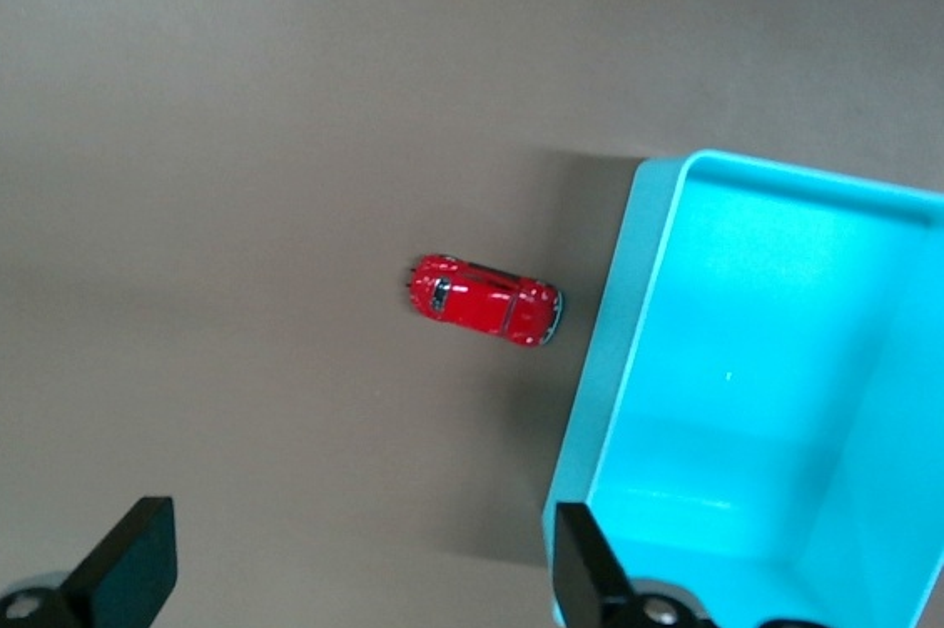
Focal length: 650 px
Q1. Quick one, camera's view: which side of the red beetle toy is farther from the gripper, left or right?
A1. Right

Q2. After a horizontal flip of this photo, the red beetle toy would be on which side of the gripper: left or right?
A2. Left

